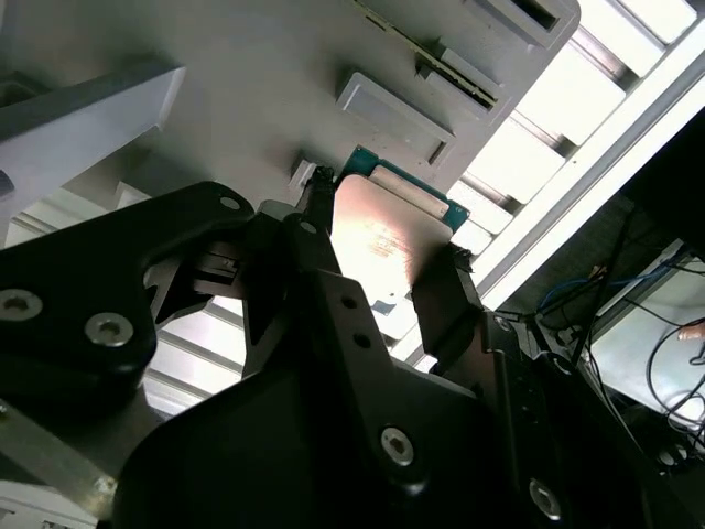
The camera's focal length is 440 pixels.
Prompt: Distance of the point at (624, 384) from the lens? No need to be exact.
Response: 133cm

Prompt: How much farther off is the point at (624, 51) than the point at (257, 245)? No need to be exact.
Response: 10cm

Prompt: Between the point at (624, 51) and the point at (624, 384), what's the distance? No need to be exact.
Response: 141cm

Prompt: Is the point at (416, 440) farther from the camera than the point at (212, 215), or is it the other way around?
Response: The point at (212, 215)

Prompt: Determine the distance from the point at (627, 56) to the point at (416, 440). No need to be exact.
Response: 22cm

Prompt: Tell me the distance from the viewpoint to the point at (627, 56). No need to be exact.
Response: 20cm

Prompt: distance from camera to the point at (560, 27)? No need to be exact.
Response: 17cm

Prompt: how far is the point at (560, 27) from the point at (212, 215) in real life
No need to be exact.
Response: 16cm

